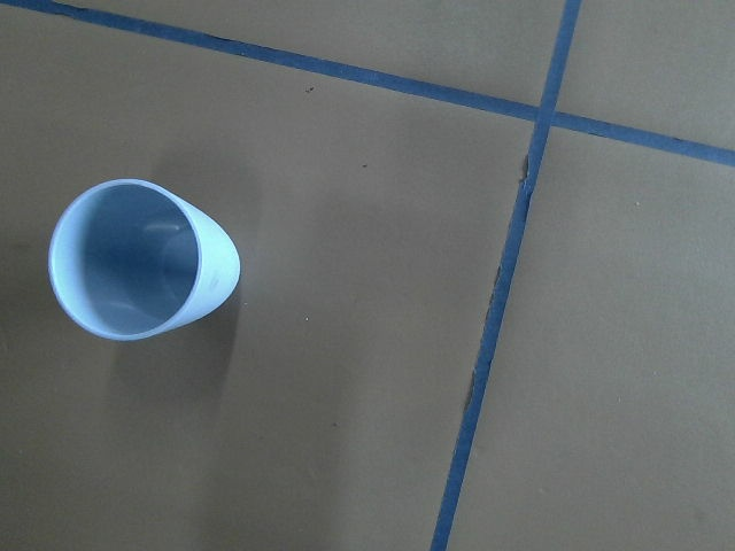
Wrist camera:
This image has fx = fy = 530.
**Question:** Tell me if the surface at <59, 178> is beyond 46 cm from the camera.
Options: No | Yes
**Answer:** No

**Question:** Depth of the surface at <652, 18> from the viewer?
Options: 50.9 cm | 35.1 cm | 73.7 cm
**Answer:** 35.1 cm

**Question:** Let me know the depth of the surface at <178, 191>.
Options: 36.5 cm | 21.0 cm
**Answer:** 36.5 cm

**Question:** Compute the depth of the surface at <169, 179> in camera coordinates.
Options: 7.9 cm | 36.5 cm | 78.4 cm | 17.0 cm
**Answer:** 36.5 cm

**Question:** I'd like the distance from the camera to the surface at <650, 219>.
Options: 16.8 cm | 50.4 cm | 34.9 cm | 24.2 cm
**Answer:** 34.9 cm

